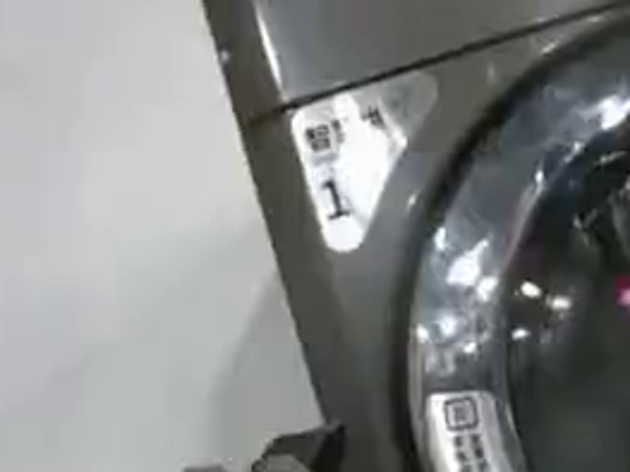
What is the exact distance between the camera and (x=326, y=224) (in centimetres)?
65.6

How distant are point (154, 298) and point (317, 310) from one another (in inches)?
31.77

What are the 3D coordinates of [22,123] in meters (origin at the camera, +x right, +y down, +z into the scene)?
(-0.500, -0.196, 1.509)

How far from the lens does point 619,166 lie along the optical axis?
635mm

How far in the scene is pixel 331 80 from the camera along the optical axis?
0.666 metres

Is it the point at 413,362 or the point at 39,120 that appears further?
the point at 39,120

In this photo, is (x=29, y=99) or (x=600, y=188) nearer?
(x=600, y=188)

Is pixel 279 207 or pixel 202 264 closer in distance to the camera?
pixel 279 207

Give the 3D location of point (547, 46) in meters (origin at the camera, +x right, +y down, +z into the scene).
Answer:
(0.195, -0.160, 0.647)

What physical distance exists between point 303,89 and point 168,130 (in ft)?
2.760

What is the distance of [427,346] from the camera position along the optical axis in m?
0.607

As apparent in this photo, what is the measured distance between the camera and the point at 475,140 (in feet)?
2.103

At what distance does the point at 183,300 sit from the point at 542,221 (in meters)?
0.894

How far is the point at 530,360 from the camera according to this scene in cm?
62.0

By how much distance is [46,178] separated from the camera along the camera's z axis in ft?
4.870

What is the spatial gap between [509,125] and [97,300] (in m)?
0.973

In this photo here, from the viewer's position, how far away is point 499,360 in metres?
0.591

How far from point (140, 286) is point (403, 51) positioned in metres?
0.880

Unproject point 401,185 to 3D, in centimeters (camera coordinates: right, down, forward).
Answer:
(7.2, -4.1, 64.8)

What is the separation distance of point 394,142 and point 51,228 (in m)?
0.960

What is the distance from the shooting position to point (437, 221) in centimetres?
63.2
